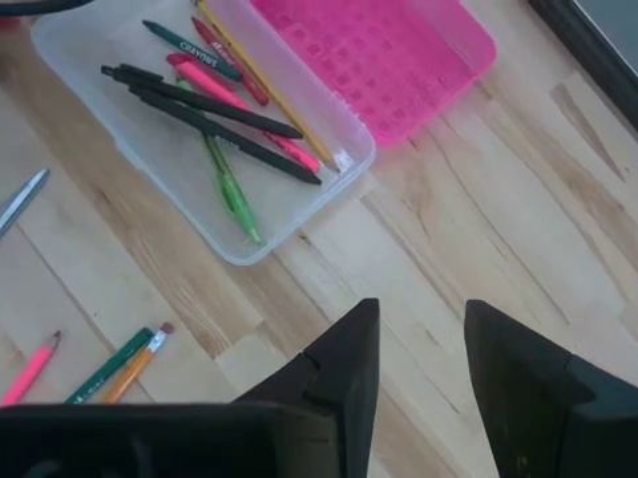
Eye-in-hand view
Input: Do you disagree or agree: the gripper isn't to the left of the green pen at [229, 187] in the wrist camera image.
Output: Agree.
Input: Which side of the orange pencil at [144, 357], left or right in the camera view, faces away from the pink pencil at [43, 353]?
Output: Right.
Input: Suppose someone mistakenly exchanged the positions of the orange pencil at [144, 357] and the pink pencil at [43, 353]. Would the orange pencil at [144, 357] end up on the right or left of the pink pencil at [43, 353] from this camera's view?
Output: Left.
